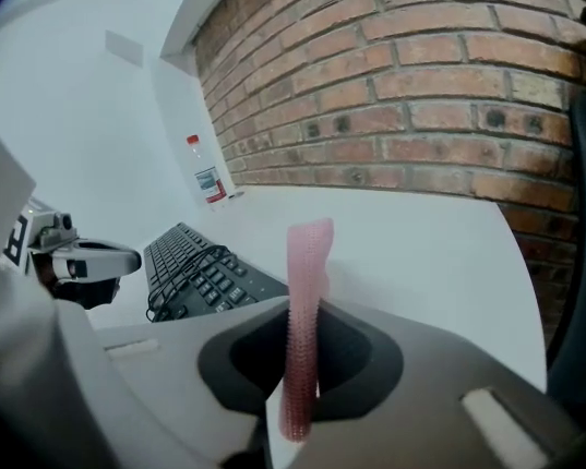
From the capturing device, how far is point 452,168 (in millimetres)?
203

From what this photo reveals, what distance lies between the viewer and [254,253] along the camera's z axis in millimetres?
254

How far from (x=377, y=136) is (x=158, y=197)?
2.552 feet

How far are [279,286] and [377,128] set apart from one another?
0.33 m

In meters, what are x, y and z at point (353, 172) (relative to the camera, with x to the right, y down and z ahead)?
(0.138, -0.142, 0.347)

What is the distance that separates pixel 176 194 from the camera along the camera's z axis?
2.009ft

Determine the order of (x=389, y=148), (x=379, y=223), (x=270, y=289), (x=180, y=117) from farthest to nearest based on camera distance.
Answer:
(x=180, y=117), (x=389, y=148), (x=379, y=223), (x=270, y=289)

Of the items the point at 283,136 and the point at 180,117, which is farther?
the point at 180,117

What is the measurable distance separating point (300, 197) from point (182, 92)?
70.2cm

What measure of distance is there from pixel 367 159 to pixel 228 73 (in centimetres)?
54.3

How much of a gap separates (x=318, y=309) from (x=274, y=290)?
0.08 meters

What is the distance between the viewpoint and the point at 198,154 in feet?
1.27

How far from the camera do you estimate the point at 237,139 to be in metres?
0.55

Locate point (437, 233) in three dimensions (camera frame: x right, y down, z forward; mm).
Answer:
(191, 4, 174)

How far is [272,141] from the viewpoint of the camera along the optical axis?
1.470 ft

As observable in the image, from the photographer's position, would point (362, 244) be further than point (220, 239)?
No

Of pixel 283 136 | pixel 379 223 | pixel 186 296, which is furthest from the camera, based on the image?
pixel 283 136

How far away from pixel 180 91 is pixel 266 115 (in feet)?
1.56

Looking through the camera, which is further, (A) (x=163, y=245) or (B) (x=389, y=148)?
(A) (x=163, y=245)

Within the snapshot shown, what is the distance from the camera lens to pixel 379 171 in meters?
0.31

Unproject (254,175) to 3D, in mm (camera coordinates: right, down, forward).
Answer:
(-149, -225, 599)

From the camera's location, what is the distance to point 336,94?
262 mm

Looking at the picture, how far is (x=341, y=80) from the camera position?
23.8cm
